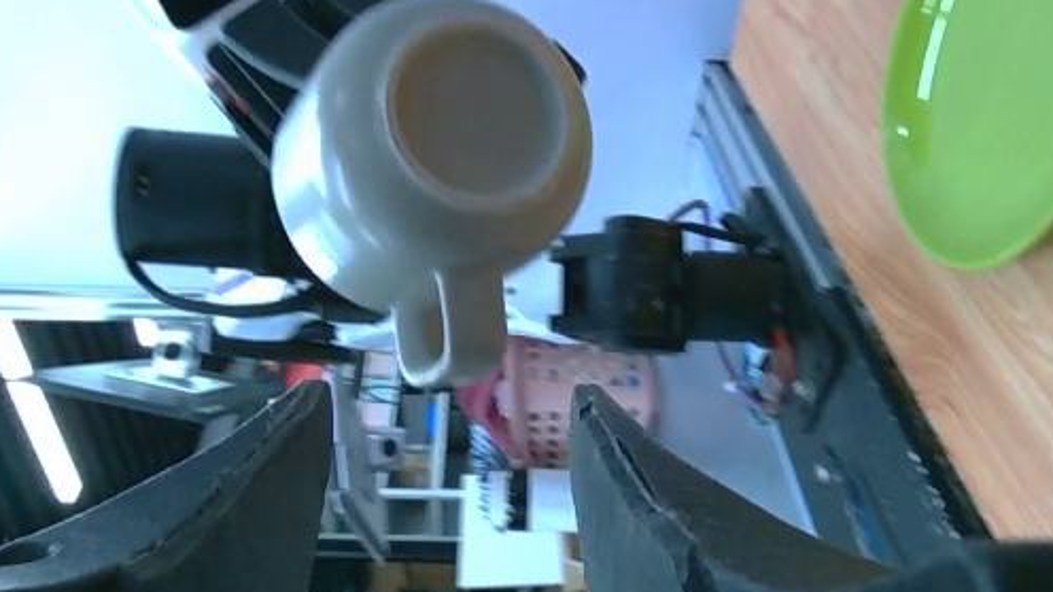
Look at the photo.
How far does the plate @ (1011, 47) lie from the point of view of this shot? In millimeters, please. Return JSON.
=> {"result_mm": 319}
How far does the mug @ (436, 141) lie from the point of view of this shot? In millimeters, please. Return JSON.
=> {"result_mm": 159}
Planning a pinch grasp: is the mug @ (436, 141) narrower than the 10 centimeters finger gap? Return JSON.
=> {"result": true}
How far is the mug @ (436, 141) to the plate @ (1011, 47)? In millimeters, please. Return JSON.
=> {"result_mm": 276}
